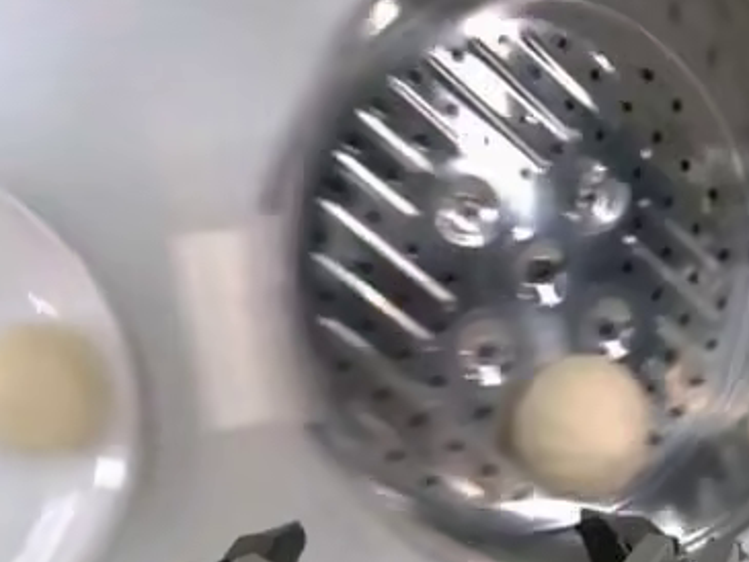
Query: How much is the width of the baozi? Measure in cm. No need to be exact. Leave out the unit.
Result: 7
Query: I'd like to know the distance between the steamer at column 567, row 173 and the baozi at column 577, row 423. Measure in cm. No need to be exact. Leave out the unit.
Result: 14
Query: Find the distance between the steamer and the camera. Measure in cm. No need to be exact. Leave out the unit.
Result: 37
